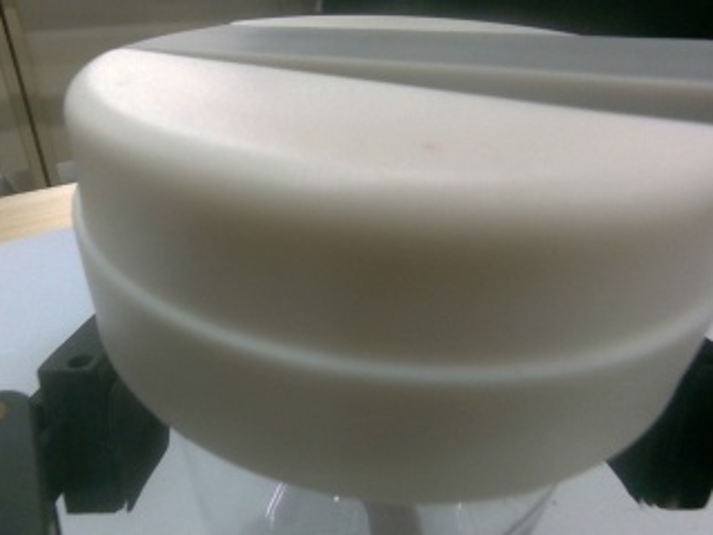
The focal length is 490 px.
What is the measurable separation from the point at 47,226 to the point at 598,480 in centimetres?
33.2

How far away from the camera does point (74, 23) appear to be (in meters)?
1.116

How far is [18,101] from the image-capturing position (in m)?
1.106

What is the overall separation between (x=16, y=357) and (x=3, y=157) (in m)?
1.252

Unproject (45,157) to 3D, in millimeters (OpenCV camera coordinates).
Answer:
(-822, -292, 1212)

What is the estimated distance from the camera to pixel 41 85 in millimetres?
1126

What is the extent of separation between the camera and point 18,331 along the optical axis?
0.653 ft

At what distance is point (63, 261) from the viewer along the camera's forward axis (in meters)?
0.241

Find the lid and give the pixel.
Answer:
(415,277)

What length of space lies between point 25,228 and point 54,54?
1088 millimetres

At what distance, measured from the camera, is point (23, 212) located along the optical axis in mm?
312

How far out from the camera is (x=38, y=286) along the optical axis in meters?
0.224

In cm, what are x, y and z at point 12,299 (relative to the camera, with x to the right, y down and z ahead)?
(-16.2, 1.5, 21.4)

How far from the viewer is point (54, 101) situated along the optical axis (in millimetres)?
1163
